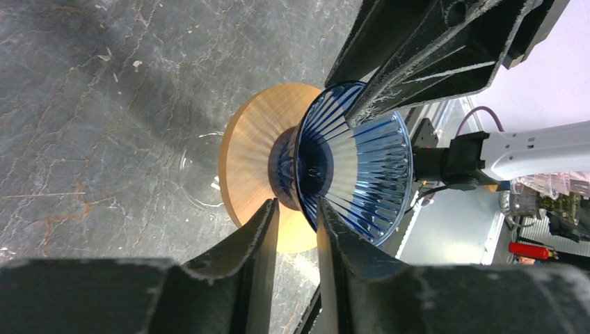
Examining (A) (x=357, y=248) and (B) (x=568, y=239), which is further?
(B) (x=568, y=239)

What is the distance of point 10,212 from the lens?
0.724 ft

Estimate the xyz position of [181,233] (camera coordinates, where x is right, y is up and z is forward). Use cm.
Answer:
(-11.9, -6.7, 30.3)

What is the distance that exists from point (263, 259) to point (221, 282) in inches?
2.00

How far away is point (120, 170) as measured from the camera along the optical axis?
26.6cm

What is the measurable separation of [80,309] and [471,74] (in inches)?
7.48

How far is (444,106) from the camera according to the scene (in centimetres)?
66.6

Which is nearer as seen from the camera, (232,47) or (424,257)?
(232,47)

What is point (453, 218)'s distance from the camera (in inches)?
28.06

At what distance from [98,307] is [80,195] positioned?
27.1 cm

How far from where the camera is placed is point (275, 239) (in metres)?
0.136

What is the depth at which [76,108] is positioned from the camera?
245 millimetres

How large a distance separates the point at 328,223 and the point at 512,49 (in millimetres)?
136

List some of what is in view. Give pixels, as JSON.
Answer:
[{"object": "glass cup", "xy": [197, 174]}]

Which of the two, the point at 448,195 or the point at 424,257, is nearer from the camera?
the point at 424,257

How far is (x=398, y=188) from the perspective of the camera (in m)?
0.199

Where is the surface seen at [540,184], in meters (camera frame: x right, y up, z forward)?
(0.563, -0.040, 0.694)

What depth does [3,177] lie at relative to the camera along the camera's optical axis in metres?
0.218
